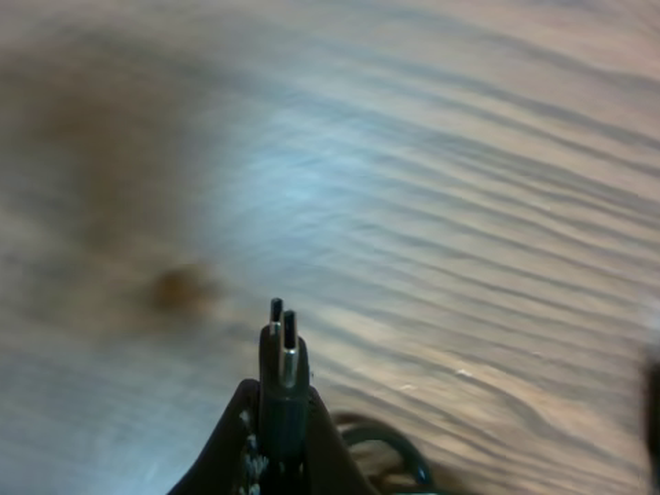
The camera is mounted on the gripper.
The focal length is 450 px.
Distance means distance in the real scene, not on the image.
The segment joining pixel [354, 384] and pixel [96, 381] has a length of 0.074 m.
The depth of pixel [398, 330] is 0.140 m.
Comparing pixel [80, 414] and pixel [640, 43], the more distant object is pixel [640, 43].
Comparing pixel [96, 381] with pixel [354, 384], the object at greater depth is pixel [354, 384].
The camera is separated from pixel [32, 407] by 0.109 m.
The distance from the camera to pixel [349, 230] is 0.131 m.
